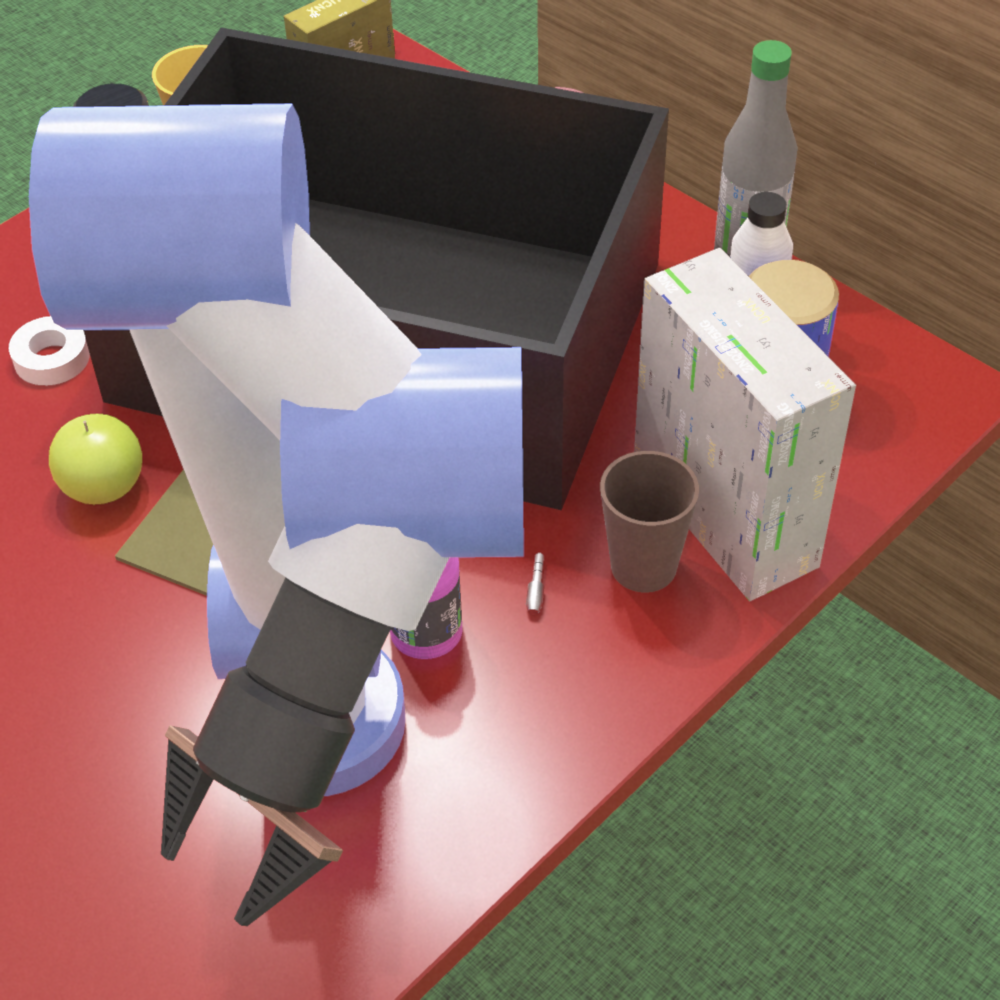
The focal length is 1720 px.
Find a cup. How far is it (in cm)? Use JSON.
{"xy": [647, 499], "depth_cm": 129.9}
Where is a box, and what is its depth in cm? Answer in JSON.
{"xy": [742, 418], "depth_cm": 118.5}
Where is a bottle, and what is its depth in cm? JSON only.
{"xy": [758, 144], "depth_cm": 139.6}
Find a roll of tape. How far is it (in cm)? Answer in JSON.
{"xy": [50, 364], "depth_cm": 144.4}
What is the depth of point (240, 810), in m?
1.186
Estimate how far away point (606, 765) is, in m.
1.204
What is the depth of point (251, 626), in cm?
107.9
